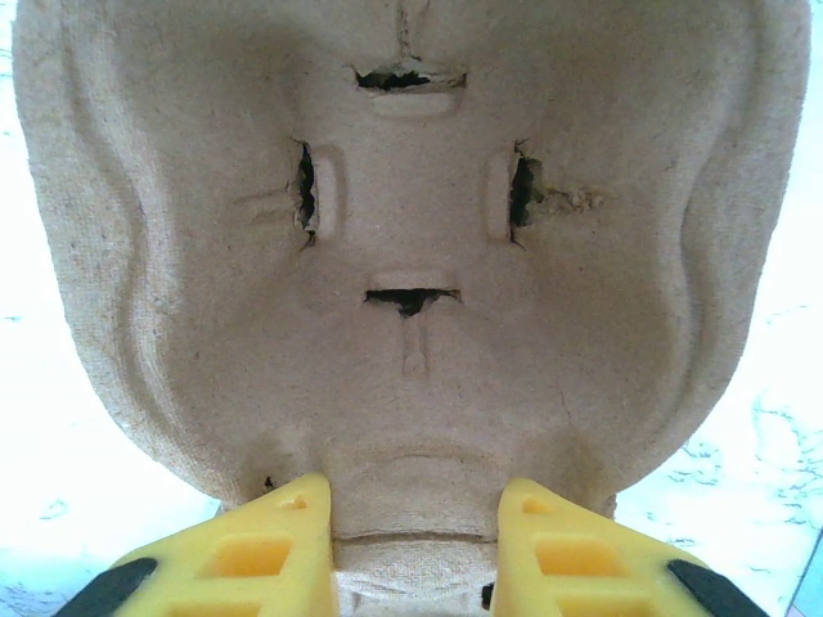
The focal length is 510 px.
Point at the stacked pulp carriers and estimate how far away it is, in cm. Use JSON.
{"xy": [412, 192], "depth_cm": 11.1}
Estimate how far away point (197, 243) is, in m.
0.081
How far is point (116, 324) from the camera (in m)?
0.074
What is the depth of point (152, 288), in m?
0.075
